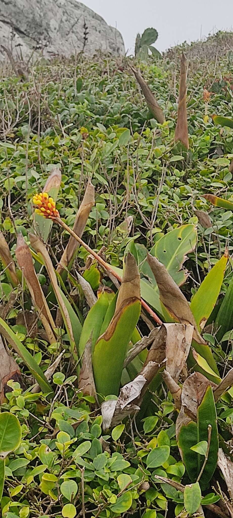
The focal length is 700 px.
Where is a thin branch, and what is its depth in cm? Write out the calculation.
Location: (206, 452)
Edge pixels: (198, 481), (211, 425)
Apparent size = √((211 - 198)² + (481 - 425)²) = 57 px
Real size ≈ 10.0 cm
Depth = focal length · real size / apparent size = 700 · 10.0 / 57 = 122.8 cm
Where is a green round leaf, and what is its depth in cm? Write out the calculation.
Location: (192, 498)
Edge pixels: (191, 514), (195, 482)
Apparent size = √((195 - 191)² + (514 - 482)²) = 32 px
Real size ≈ 5.3 cm
Depth = focal length · real size / apparent size = 700 · 5.3 / 32 = 115.9 cm
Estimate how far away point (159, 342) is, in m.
1.321
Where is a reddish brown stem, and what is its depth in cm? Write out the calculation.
Location: (104, 265)
Edge pixels: (55, 217), (161, 323)
Apparent size = √((161 - 55)² + (323 - 217)²) = 150 px
Real size ≈ 28.4 cm
Depth = focal length · real size / apparent size = 700 · 28.4 / 150 = 132.5 cm
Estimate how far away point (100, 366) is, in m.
1.375
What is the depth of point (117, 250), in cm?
181.7
